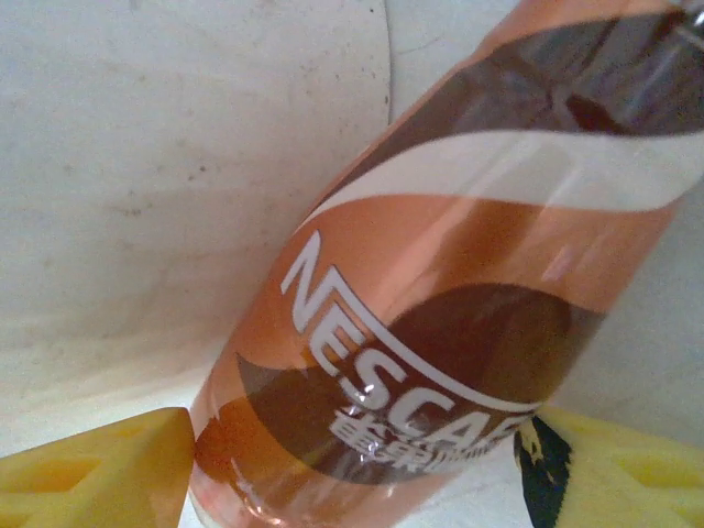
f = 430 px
The actual distance between point <196, 499> and point <69, 370> is close to 39 millimetres.
Point <69, 370> lies at roughly 86 millimetres from the camera.
The range from the camera to point <562, 490> is 74 millimetres.
